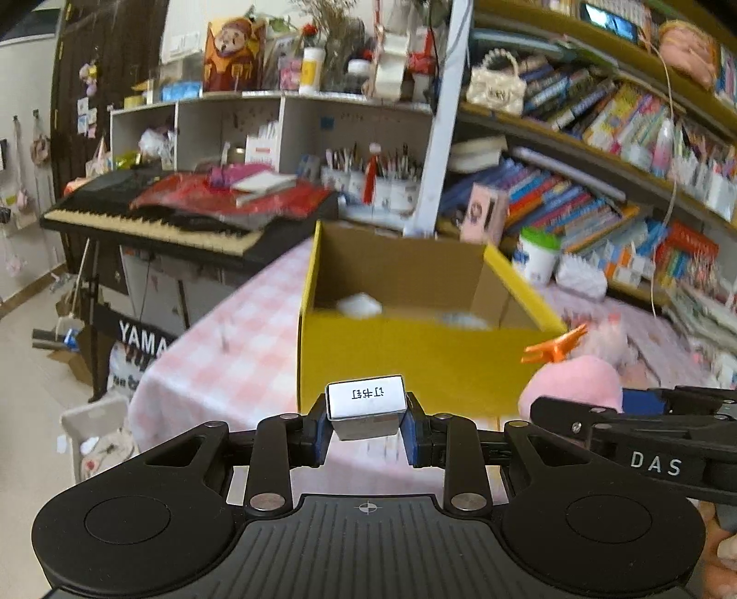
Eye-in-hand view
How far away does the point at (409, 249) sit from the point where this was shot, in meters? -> 0.445 m from the camera.
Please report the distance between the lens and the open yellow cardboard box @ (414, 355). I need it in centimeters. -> The open yellow cardboard box @ (414, 355) sits about 27.2 cm away.
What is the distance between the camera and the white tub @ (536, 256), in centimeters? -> Estimated at 62.1 cm.
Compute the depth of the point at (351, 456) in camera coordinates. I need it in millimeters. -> I'd say 281 mm.
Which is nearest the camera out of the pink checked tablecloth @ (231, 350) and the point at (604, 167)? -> Going with the pink checked tablecloth @ (231, 350).
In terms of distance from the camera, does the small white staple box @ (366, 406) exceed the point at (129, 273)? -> nope
